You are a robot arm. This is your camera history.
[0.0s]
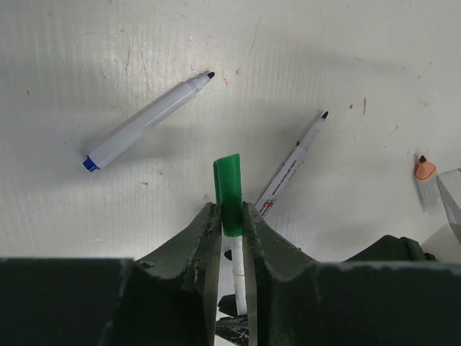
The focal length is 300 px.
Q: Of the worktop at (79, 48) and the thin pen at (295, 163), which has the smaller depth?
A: The worktop
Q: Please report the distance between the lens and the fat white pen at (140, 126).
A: 161 millimetres
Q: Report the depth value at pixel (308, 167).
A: 242 millimetres
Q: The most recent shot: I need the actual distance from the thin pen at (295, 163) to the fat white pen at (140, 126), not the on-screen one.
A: 117 millimetres
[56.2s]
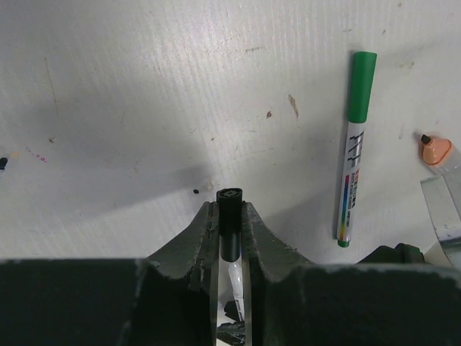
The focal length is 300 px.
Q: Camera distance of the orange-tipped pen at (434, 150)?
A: 218 millimetres
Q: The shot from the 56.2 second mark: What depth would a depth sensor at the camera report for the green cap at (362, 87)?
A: 173 millimetres
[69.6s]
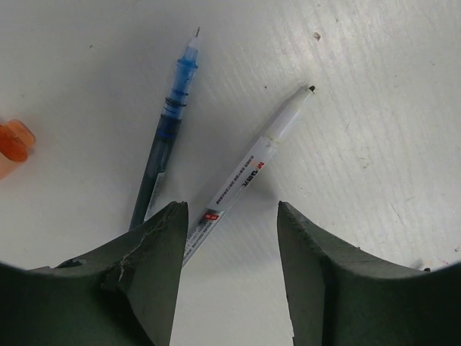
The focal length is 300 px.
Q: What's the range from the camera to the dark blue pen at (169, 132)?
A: 135 millimetres
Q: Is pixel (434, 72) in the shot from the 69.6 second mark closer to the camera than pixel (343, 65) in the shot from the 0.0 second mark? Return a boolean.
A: True
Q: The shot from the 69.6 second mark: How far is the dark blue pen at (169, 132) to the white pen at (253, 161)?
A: 42 millimetres
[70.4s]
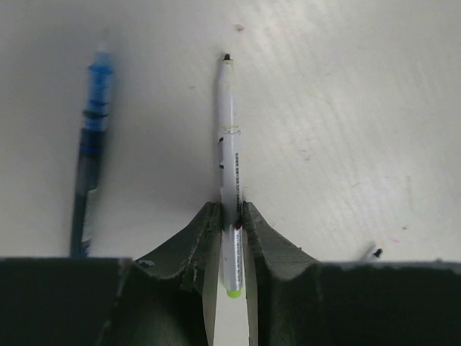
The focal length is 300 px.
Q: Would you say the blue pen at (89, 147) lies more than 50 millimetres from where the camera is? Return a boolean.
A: True
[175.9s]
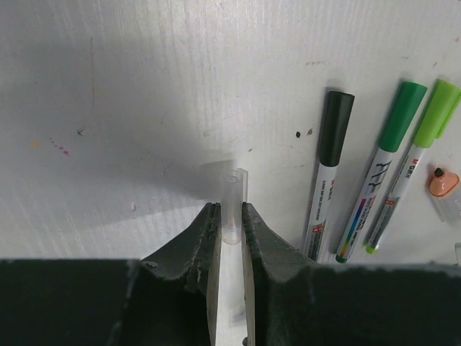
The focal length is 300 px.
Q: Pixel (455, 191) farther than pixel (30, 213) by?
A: 112 millimetres
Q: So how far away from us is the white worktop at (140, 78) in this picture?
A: 112 millimetres
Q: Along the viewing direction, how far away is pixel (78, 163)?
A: 120 millimetres
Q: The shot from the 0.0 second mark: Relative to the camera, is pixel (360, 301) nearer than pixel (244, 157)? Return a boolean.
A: True
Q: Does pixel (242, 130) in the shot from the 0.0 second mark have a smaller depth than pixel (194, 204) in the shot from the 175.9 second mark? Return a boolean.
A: False
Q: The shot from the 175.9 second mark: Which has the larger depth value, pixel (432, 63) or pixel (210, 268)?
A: Pixel (432, 63)
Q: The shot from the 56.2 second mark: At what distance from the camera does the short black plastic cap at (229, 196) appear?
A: 133 millimetres
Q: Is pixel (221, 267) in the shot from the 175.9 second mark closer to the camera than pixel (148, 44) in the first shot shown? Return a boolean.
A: False
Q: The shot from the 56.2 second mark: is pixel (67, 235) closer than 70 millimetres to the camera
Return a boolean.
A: False
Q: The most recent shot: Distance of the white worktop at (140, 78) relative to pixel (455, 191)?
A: 252 millimetres
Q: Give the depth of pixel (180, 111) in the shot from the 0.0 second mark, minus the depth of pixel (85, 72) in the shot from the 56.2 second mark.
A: 47 millimetres
